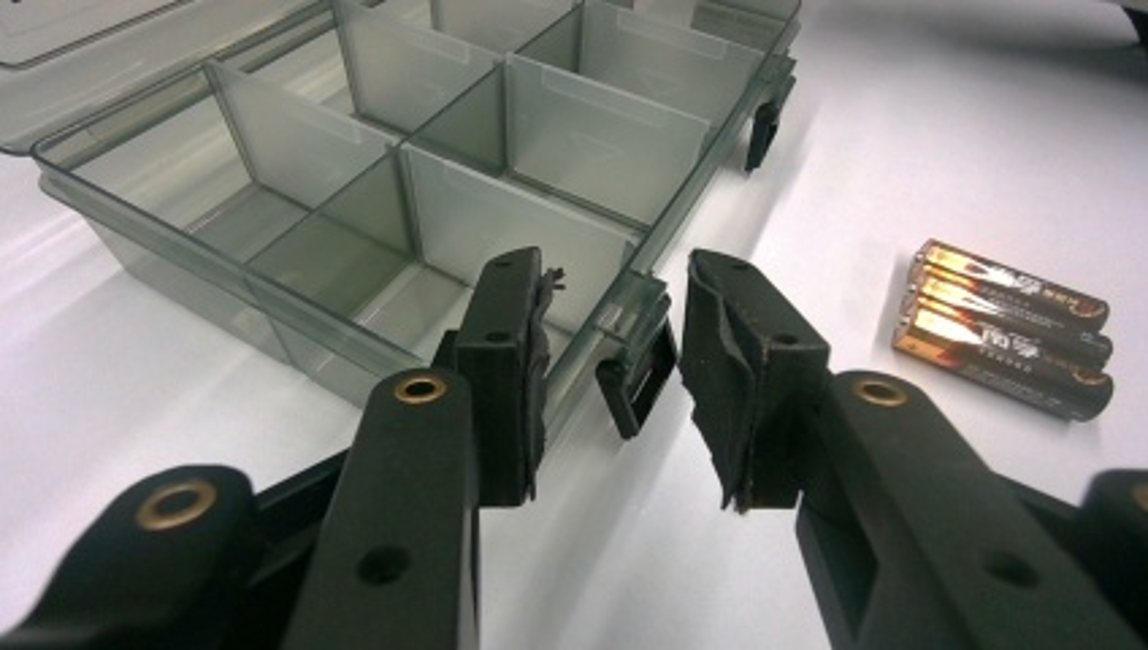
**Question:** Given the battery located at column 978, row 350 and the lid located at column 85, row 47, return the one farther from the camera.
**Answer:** Of the battery located at column 978, row 350 and the lid located at column 85, row 47, the camera is farther from the lid.

